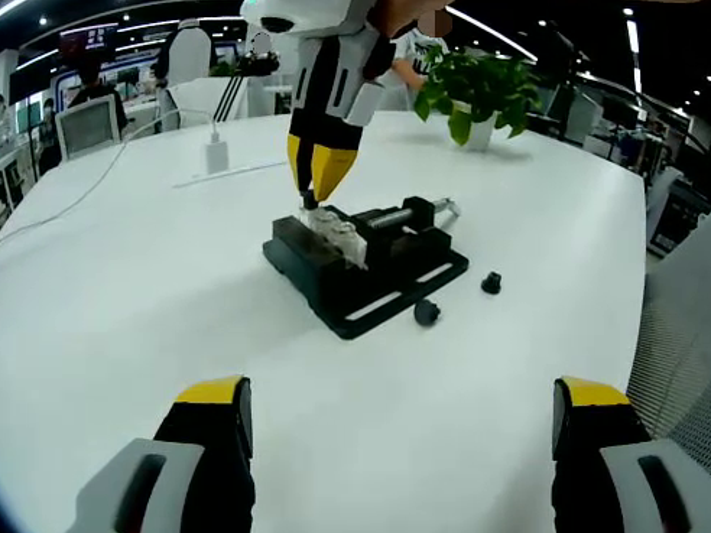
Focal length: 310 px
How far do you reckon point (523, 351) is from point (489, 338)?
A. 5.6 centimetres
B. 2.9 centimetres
B
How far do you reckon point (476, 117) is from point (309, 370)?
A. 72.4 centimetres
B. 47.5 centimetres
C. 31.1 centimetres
A
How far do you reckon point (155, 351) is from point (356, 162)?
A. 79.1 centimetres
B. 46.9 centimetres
B
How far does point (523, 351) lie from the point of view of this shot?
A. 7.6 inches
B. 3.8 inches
A
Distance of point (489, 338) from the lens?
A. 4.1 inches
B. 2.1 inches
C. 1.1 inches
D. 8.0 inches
D
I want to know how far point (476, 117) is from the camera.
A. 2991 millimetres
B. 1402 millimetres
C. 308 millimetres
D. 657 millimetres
D
